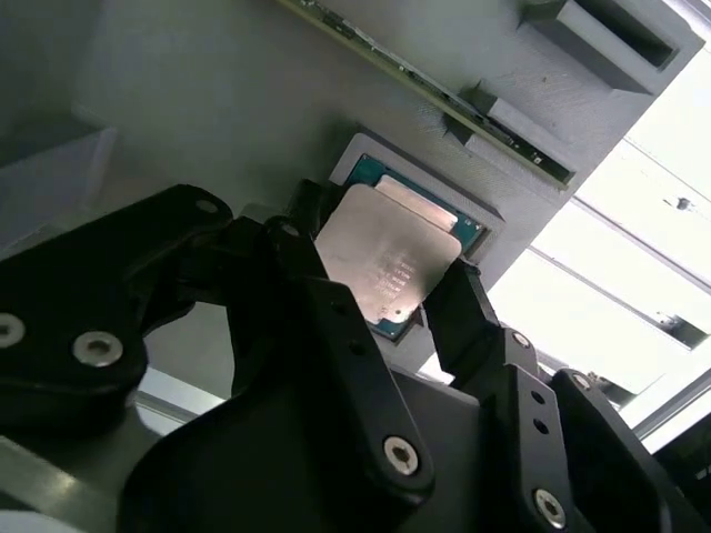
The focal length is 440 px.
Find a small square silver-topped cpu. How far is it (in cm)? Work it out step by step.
Location: (379, 249)
Edges: (326, 222), (430, 291)
Span in pixels = sqrt((430 - 326)^2 + (291 - 222)^2) = 125 px
Physical span: about 4.2 cm
Distance = focal length * physical span / span in pixels = 440 * 4.2 / 125 = 14.8 cm
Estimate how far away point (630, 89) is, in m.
0.120
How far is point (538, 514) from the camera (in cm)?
6.3
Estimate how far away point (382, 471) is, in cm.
5.7
